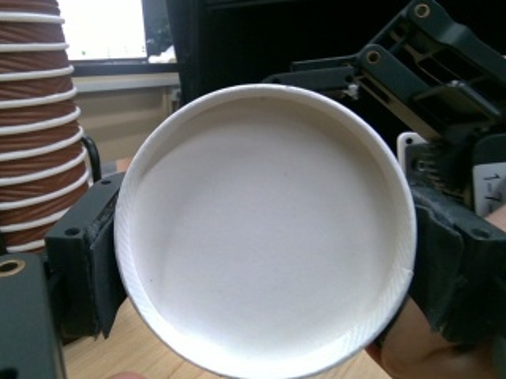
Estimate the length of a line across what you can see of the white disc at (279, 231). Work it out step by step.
Real size ≈ 6.8 cm
Edge pixels: (114, 231), (415, 231)
Size in pixels = 415 - 114 = 301 px
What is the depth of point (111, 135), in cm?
171.3
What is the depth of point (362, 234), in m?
0.083
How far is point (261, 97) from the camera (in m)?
0.083
